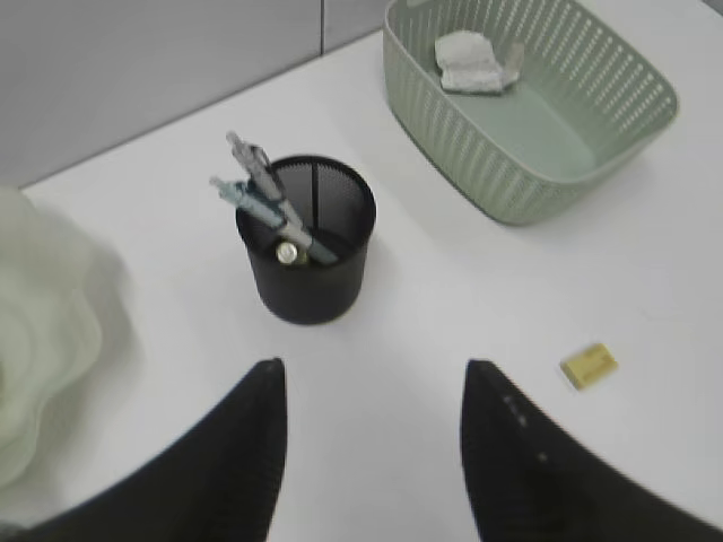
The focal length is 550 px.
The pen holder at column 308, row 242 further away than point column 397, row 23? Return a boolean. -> false
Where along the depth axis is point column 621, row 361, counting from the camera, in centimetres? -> roughly 39.8 cm
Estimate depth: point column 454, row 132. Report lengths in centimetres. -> roughly 39.6 cm
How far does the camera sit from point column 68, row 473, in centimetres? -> roughly 34.2 cm
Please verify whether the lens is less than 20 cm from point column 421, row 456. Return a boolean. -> false
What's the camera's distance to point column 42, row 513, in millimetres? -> roughly 331 mm
